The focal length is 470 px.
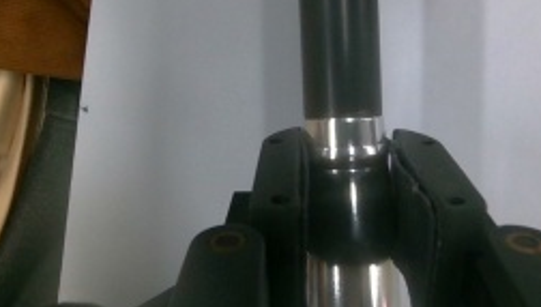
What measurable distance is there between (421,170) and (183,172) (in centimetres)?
10.3

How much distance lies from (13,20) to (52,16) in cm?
1.6

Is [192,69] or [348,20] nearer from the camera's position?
[348,20]

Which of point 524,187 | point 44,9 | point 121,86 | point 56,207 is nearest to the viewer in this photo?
point 524,187

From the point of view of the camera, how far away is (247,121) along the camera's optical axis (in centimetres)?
16.2

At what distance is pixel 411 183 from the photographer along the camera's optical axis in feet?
0.258

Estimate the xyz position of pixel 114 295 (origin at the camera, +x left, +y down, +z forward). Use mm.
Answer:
(55, 50, 172)

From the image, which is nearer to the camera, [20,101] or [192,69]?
[192,69]

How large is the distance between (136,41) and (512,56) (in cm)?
12.9

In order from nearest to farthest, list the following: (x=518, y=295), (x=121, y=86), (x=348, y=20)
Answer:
(x=518, y=295)
(x=348, y=20)
(x=121, y=86)

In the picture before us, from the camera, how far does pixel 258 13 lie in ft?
0.526

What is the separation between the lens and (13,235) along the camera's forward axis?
0.240 meters

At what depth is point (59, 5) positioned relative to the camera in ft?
0.725

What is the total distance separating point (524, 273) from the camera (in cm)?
5.9

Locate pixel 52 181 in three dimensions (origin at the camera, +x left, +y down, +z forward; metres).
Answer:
(0.109, 0.014, 0.243)

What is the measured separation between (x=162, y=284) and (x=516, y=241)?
0.130 metres

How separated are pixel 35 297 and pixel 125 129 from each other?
137 millimetres

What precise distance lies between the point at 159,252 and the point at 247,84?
0.219ft

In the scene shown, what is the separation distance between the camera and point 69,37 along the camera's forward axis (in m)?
0.224

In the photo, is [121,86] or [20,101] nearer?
[121,86]

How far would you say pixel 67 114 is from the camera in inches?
9.58

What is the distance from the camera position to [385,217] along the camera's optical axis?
0.087 meters

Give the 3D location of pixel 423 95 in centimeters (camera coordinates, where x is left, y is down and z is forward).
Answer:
(-5.2, -1.9, 15.2)
